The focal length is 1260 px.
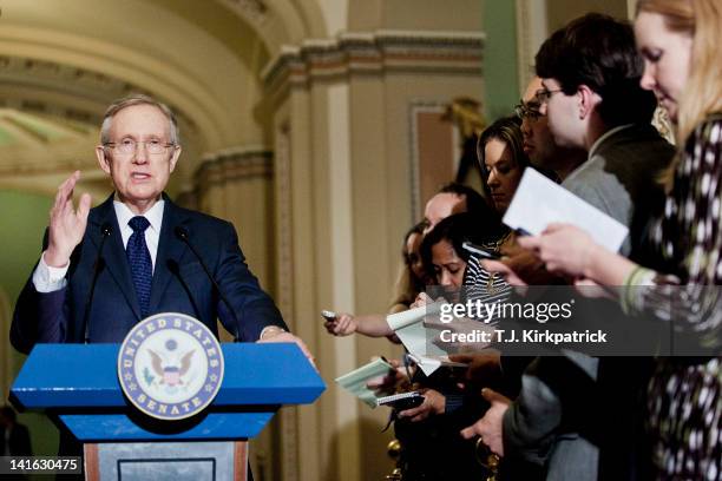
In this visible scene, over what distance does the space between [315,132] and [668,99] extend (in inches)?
301

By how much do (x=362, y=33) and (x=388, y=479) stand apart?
569 cm

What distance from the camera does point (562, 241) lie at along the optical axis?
2.30 m

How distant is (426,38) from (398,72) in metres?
0.34

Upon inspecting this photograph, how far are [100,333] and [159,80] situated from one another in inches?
455

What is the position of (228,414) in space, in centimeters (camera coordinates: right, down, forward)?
(-28, 36, 263)

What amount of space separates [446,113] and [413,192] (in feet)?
2.30

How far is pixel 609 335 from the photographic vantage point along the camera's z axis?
2.60 m

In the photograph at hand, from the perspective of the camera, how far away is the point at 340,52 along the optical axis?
992cm

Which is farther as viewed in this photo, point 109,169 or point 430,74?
point 430,74

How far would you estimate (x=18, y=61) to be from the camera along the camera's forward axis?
14.7m

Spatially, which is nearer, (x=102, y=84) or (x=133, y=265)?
(x=133, y=265)

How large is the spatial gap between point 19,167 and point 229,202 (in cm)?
755

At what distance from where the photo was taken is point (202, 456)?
2615 millimetres

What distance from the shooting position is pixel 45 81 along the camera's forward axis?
15.1 meters

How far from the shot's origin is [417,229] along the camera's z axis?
5.37 m

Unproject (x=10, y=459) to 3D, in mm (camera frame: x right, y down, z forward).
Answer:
(-974, 607, 3498)

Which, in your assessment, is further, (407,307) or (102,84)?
(102,84)

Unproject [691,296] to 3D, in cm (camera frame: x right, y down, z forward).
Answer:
(58, 10, 223)

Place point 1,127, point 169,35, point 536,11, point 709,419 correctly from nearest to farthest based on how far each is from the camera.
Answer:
point 709,419
point 536,11
point 169,35
point 1,127

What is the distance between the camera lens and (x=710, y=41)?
2271 mm

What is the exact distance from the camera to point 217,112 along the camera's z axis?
14.2 metres

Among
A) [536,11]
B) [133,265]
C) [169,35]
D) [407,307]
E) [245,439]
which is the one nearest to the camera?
[245,439]
